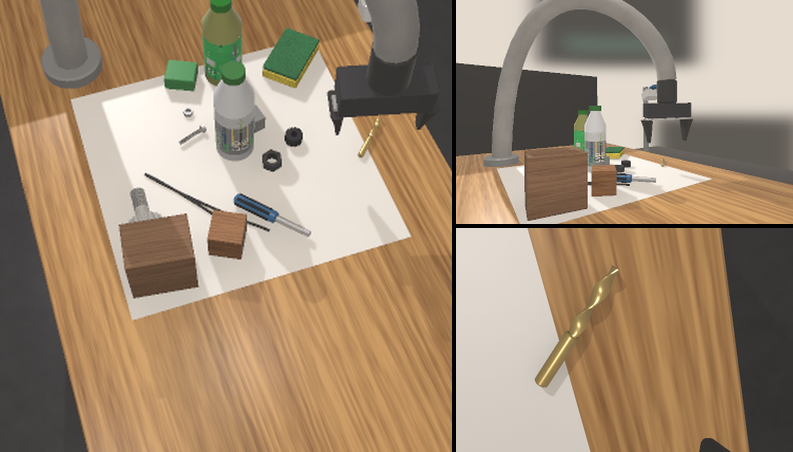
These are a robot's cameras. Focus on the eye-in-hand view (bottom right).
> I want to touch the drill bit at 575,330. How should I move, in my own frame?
0.1 inches right; 1.1 inches up; 2.4 inches forward
